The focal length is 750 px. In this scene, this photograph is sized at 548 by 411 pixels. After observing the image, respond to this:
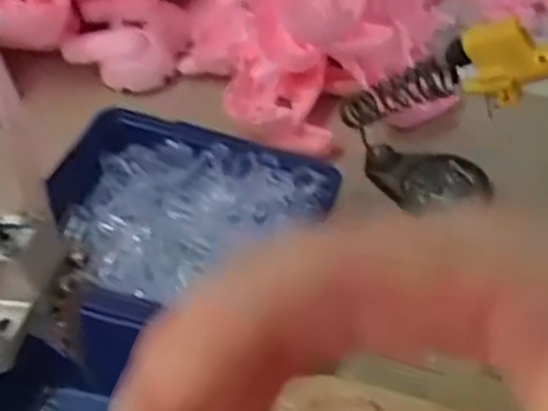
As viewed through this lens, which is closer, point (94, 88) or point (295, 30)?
point (295, 30)

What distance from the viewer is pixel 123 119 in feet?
1.727

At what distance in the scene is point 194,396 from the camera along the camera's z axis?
0.131 metres

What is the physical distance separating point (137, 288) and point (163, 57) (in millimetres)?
285

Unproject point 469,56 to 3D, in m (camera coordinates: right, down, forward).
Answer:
(0.123, -0.094, 0.464)

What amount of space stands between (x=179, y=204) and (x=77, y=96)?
226 millimetres

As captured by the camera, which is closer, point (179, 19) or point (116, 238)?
point (116, 238)

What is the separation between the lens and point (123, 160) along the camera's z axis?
51.2 centimetres

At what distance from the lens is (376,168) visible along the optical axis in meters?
0.555

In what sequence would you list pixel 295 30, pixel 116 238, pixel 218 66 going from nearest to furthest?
pixel 116 238 < pixel 295 30 < pixel 218 66

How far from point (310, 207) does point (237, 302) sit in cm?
34.2

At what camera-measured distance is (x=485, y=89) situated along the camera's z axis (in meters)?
0.460

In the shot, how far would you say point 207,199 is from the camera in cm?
49.3

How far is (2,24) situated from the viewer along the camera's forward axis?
2.199 ft

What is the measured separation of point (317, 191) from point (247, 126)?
4.85 inches

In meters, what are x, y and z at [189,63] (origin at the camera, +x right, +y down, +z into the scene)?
(-0.069, -0.121, 0.665)

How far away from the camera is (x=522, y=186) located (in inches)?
24.74

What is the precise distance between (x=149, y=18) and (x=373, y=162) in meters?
0.275

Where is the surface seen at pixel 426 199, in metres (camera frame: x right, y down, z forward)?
(0.110, -0.005, 0.535)

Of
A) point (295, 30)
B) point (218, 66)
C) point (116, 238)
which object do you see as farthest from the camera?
point (218, 66)

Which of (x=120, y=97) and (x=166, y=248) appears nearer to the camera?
(x=166, y=248)

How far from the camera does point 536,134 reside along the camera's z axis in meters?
0.606

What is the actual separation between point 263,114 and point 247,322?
0.466 meters
